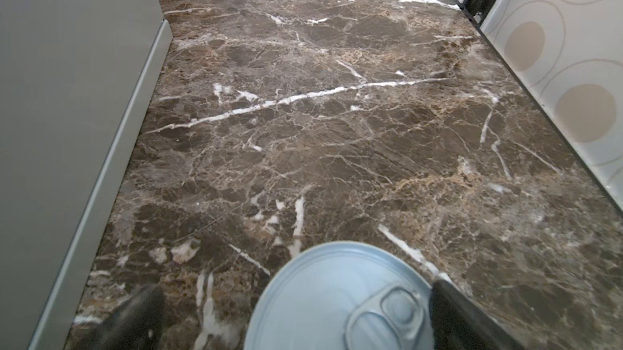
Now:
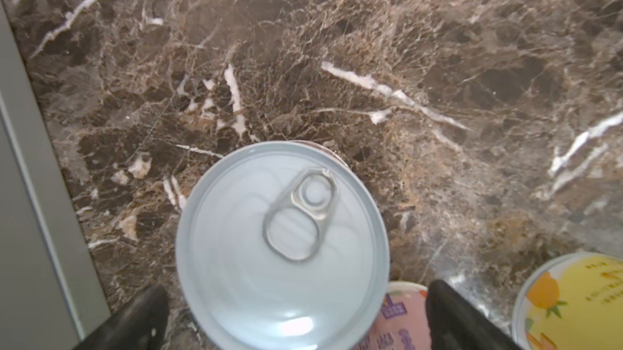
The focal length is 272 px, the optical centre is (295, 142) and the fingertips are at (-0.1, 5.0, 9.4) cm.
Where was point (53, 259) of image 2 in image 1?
[43, 314]
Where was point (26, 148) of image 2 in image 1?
[99, 194]
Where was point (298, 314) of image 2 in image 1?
out of view
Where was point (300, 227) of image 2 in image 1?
[384, 342]
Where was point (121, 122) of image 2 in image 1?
[189, 205]
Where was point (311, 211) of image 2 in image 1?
[397, 327]
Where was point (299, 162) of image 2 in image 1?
[387, 273]
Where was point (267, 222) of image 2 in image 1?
[350, 324]
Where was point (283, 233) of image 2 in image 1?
[365, 343]
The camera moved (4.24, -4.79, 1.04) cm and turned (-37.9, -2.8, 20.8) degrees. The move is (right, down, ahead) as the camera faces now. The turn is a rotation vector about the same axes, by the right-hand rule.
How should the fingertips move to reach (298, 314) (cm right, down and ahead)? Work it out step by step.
Match in image 1: out of view, so can't triangulate
Estimated depth ≈ 9.8 cm
Right of the camera ≈ 0.1 cm
Down from the camera ≈ 5.8 cm
From the fingertips = (right, down, depth) − fingertips = (0.1, 5.8, 9.8) − (-0.1, 5.0, 9.4) = (0.2, 0.8, 0.4) cm
Between the fingers? yes
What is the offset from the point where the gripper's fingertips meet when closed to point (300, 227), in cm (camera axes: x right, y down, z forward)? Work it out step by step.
Match in image 1: (384, 342)
Lens distortion: small
Without the rotation = (384, 342) rotated by (37.9, 2.8, -20.8) degrees = (409, 101)
Shift in y = 101 − 227 = -126 px
Pixels from centre = 101 − 142 = -41 px
Depth = (focal length × move down − pixels from centre × move ahead) / shift = (272 × (-4.79) − (-41) × 1.04) / (-126) = (-1302.88 − (-42.64)) / (-126) = -1260.24 / (-126) = 10.0 cm
Right of the camera ≈ 0.2 cm
Down from the camera ≈ 2.9 cm
From the fingertips = (right, down, depth) − fingertips = (0.2, 2.9, 10.0) − (-0.1, 5.0, 9.4) = (0.3, -2.1, 0.6) cm
Between the fingers? maybe
